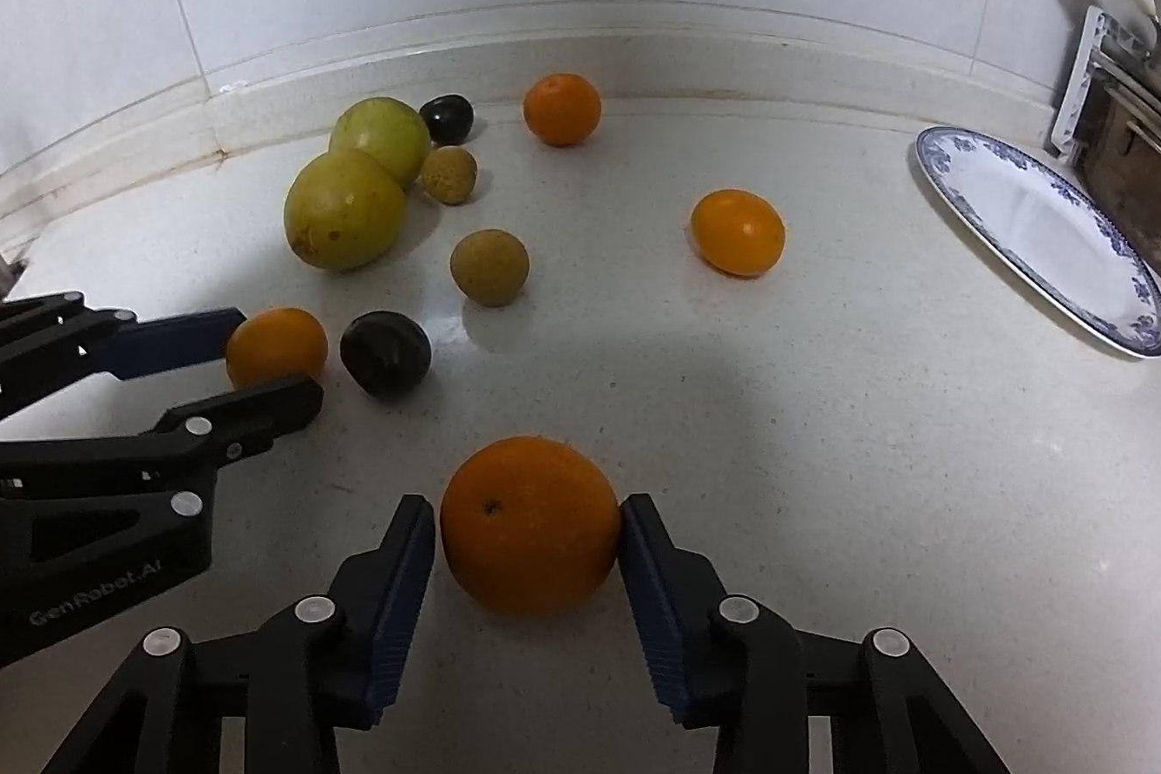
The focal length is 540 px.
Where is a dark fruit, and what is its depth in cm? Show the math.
Location: (384, 349)
Endpoints: (354, 320), (417, 384)
Span in the image = √((417 - 354)² + (384 - 320)²) = 90 px
True span ≈ 2.7 cm
Depth = focal length × true span / span in the image = 540 × 2.7 / 90 = 16.2 cm
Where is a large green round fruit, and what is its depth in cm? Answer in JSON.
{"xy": [389, 129], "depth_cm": 20.9}
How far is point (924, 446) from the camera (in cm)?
13.3
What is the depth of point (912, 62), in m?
0.262
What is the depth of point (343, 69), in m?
0.276
